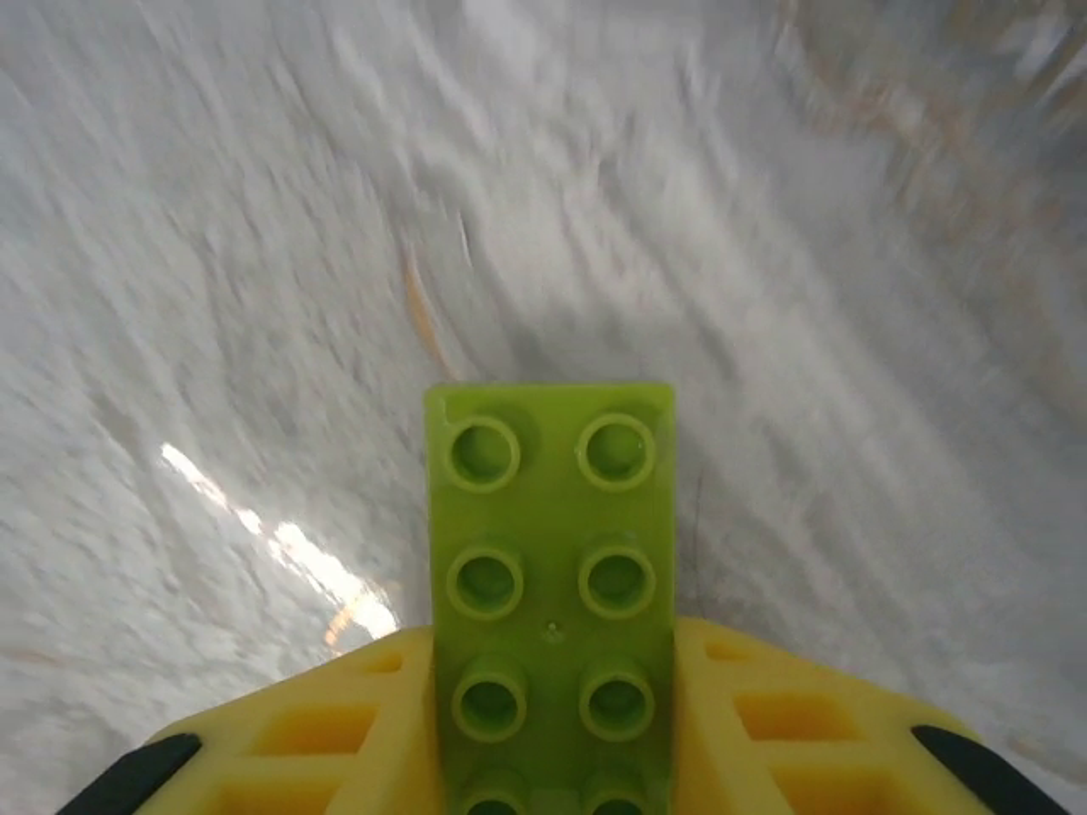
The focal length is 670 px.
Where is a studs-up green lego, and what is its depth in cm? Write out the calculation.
Position in the image: (552, 476)
Edge pixels: (433, 599), (673, 599)
Size in the image = 673 − 433 = 240 px
Real size ≈ 3.0 cm
Distance = focal length × real size ÷ size in the image = 670 × 3.0 ÷ 240 = 8.4 cm
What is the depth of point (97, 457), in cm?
11.5
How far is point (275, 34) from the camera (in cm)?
11.0
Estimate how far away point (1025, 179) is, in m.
0.108
